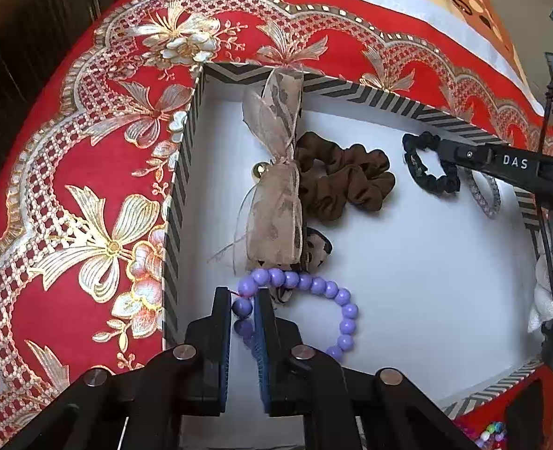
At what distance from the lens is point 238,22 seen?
0.23m

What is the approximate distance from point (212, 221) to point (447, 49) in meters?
0.37

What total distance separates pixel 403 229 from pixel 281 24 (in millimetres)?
222

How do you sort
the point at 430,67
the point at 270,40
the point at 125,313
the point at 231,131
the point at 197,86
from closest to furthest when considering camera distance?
the point at 125,313, the point at 197,86, the point at 231,131, the point at 270,40, the point at 430,67

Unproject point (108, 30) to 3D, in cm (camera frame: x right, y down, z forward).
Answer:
(-16.1, -20.0, 20.5)

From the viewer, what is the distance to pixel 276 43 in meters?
0.24

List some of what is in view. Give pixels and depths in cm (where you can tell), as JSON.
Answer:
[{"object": "white striped-rim tray", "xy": [407, 279], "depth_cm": 17.9}, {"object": "beige bow", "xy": [276, 176], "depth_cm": 15.0}, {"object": "brown scrunchie", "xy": [342, 179], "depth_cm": 17.4}, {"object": "purple bead bracelet", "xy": [320, 289]}]

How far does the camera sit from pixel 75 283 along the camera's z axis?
13.2 centimetres

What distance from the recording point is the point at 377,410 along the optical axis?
0.209 feet

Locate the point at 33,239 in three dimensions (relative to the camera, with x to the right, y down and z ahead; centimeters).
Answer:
(-15.0, 0.9, 13.3)

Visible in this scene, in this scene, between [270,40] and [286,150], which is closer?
[286,150]

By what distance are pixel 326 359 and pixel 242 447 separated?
0.09 meters

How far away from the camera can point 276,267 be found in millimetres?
142

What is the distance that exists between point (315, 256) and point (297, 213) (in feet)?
0.09

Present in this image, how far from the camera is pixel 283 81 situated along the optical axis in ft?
0.52

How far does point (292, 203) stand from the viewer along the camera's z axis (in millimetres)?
145

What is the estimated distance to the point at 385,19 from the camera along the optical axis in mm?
263

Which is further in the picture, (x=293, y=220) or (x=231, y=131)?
(x=231, y=131)
